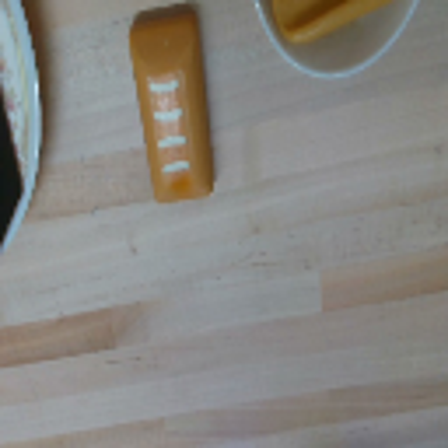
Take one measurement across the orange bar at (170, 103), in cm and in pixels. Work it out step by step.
Real size ≈ 4.1 cm
Opposite edges: (141, 107), (203, 99)
Apparent size = √((203 − 141)² + (107 − 99)²) = 63 px
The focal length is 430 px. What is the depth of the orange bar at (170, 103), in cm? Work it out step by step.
Depth = focal length × real size / apparent size = 430 × 4.1 / 63 = 28.0 cm
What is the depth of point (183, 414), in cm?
40.4
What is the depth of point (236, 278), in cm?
35.6
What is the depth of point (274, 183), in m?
0.330
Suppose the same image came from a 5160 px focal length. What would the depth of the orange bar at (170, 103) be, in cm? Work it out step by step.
Depth = focal length × real size / apparent size = 5160 × 4.1 / 63 = 335.8 cm
